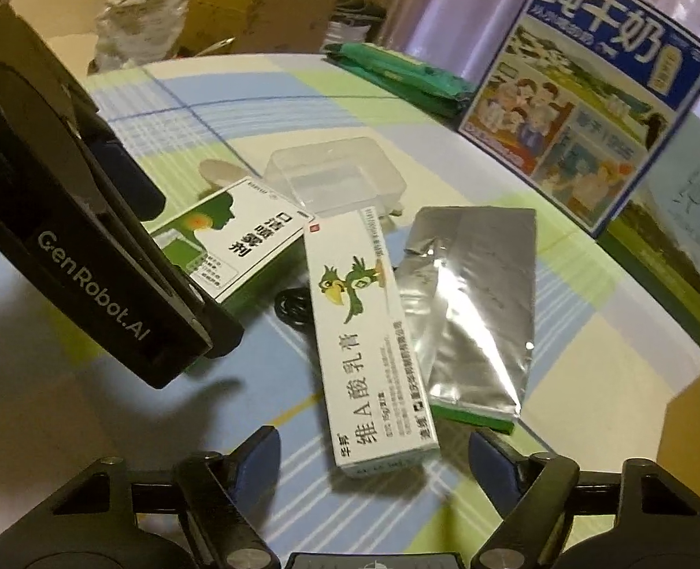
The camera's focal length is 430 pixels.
Question: Is the point at (x=214, y=508) less than 4 cm from the camera? Yes or no?
Answer: No

Question: Depth reading at the point at (x=459, y=545)? Round it.
Answer: 16 cm

Question: Estimate the true distance between the point at (x=434, y=364) and the point at (x=459, y=545). Round it.
Answer: 8 cm

Question: Which of the point at (x=434, y=364) and the point at (x=99, y=455) is at the greater distance from the camera?
Answer: The point at (x=434, y=364)

Question: how far between the point at (x=21, y=301) and the point at (x=214, y=508)
Round it.
Answer: 17 cm

Question: Let me know the depth of the point at (x=325, y=2). Round it.
Answer: 117 cm

Question: Estimate depth: the point at (x=21, y=301). Round it.
Answer: 17 cm

